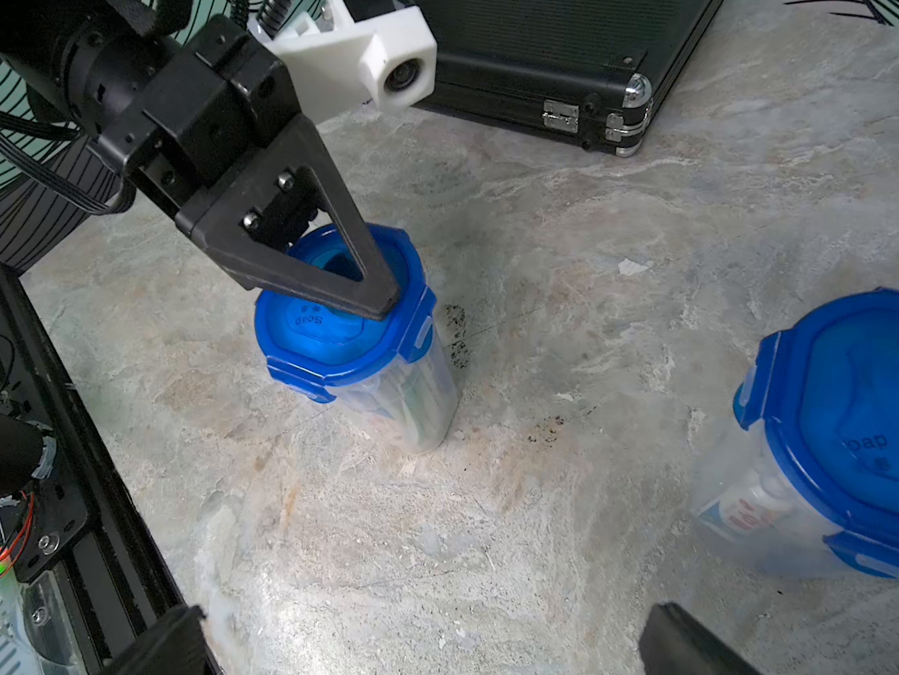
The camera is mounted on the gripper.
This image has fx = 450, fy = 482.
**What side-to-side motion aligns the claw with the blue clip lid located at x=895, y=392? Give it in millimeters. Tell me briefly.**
For the blue clip lid located at x=895, y=392: 158 millimetres right.

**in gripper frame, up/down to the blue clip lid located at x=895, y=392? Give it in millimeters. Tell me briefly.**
You need 16 millimetres up.

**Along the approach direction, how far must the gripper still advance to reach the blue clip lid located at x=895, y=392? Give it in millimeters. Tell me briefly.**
Still 69 millimetres.

